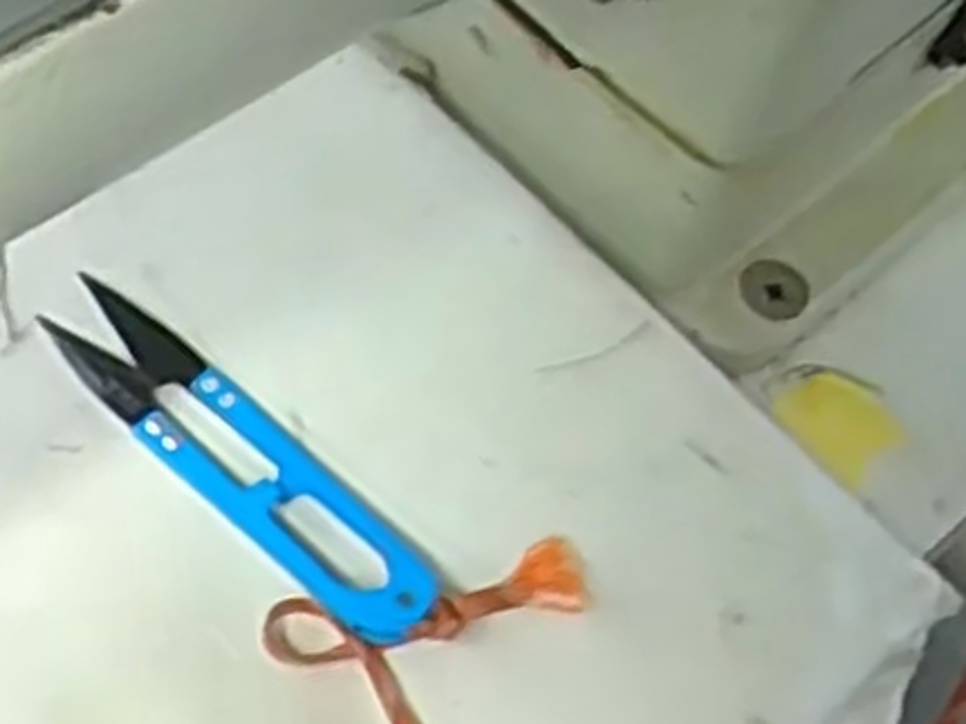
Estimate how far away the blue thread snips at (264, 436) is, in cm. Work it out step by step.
Opposite edges: (81, 276), (439, 604)
Physical size ≈ 9.6 cm
Apparent size = √((439 − 81)² + (604 − 276)²) = 486 px
Focal length ≈ 1570 px
Distance from the camera = focal length × physical size ÷ apparent size = 1570 × 9.6 ÷ 486 = 31.0 cm
